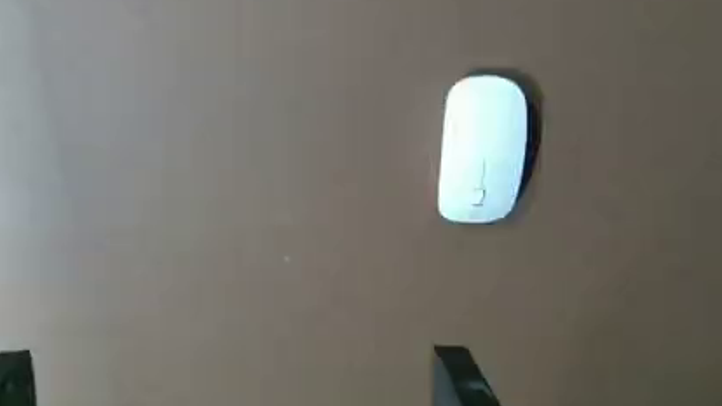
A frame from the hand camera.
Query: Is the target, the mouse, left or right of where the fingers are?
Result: Right.
